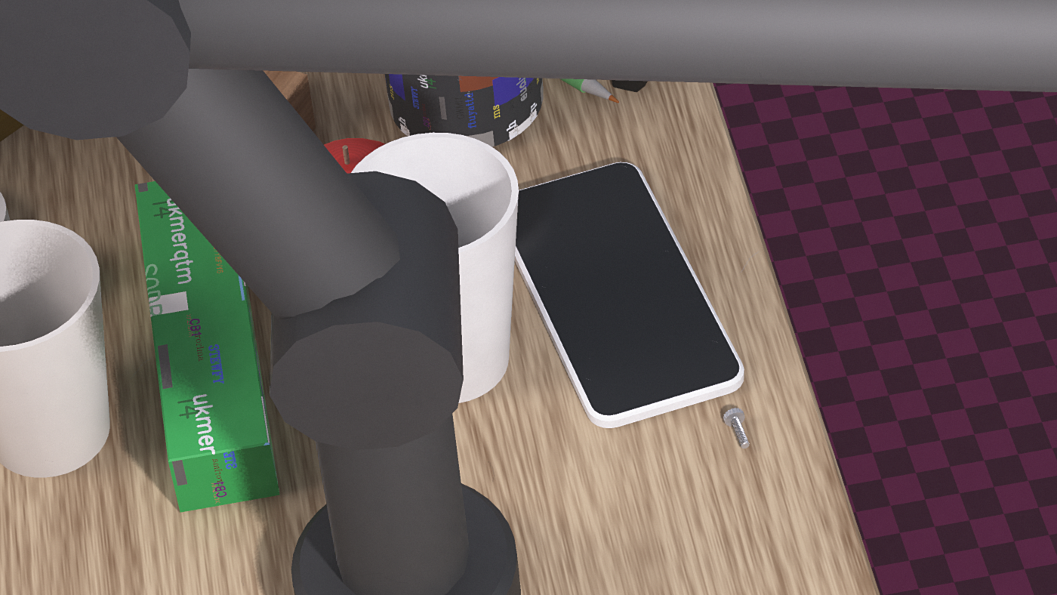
what is distance of the box at pixel (x=204, y=362) to the camera
No need to be exact.
Roughly 1.4 m from the viewpoint.
How far does the camera sit from the bolt at pixel (x=735, y=422)? No need to be exact.
That's 1.4 m.
How far away does the phone at pixel (x=620, y=297) sit from the point where this was shot? No need to be exact.
1.4 m.
For this image, determine the depth of the spot at (x=323, y=534). No need to be exact.
1.3 m, roughly.
Looking at this photo, what's the depth of the spot at (x=469, y=402)? No need to be exact.
The spot at (x=469, y=402) sits about 1.4 m away.
What's the z-distance of the spot at (x=699, y=427) from the camera? No need to be exact.
It's roughly 1.4 m from the lens.
Let me know the depth of the spot at (x=274, y=79). No need to be exact.
The camera is 1.5 m from the spot at (x=274, y=79).
Length of the straight line joining the box at pixel (x=204, y=362) and the phone at pixel (x=620, y=297)? No need to be exact.
Close to 0.2 m.
